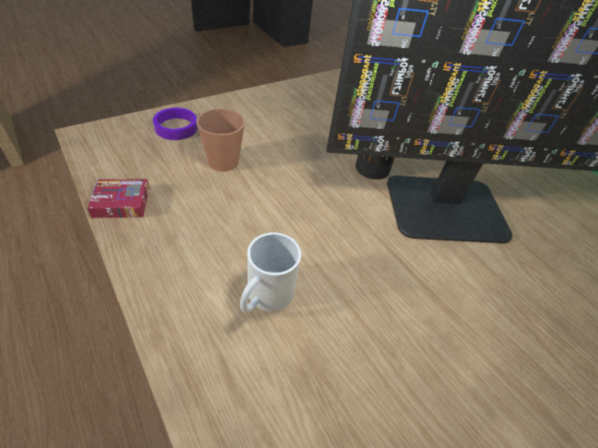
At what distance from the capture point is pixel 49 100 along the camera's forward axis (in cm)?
195.4

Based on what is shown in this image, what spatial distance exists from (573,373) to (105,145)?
0.917 meters

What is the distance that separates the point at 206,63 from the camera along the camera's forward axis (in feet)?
7.819

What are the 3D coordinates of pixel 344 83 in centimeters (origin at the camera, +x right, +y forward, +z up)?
(6.6, 56.2, 20.6)

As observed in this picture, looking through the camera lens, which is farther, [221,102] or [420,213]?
[221,102]

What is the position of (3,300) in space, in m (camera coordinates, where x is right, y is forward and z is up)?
(-0.927, 1.203, -0.239)

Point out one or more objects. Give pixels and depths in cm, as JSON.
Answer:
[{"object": "mug", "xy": [274, 260], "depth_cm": 59.9}, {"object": "box", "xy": [119, 198], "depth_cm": 66.6}, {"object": "cup", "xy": [221, 145], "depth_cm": 71.7}, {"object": "monitor", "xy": [467, 101], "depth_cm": 58.5}]

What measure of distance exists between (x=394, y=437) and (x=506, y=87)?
0.512m

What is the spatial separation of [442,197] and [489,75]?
25.4 cm

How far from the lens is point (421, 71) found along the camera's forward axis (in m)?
0.549

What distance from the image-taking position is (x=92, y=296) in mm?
1241

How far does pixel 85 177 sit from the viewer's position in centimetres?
72.8

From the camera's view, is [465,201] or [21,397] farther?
[21,397]

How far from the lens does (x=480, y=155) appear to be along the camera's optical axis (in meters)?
0.661

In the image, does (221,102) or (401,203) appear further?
(221,102)

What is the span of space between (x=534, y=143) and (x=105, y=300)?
1240mm

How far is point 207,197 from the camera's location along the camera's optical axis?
0.724 m

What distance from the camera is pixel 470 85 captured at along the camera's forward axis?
56.6 cm
